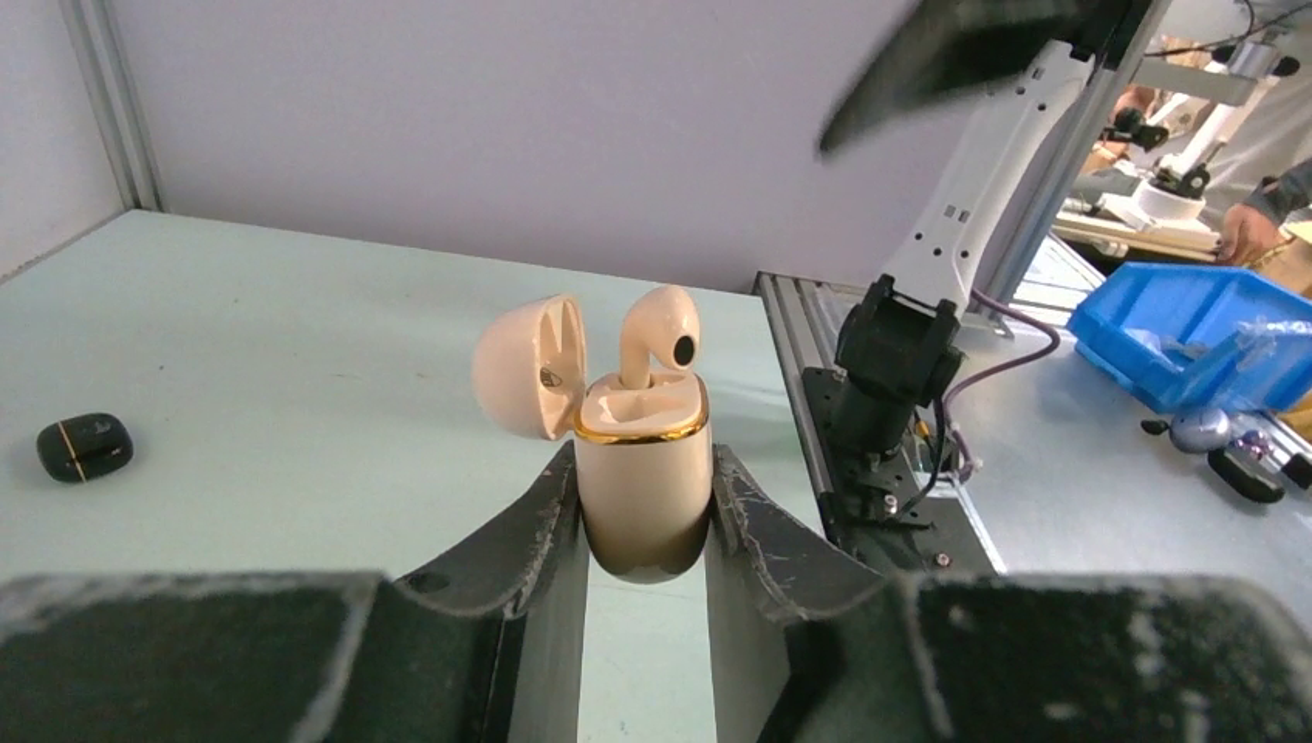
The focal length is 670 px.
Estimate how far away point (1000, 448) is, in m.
0.61
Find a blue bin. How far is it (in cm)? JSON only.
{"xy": [1164, 308], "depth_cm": 80.9}
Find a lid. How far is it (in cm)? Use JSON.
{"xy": [531, 355], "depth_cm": 10.2}
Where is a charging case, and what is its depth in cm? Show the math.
Pixel: (639, 429)
Opposite edges: (525, 306), (703, 542)
Span in pixels = sqrt((703 - 525)**2 + (542 - 306)**2) = 296 px
Actual span ~ 4.8 cm
Depth = focal length * actual span / span in pixels = 670 * 4.8 / 296 = 10.9 cm
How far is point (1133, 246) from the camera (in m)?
1.20
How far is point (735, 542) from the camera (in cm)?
9.0
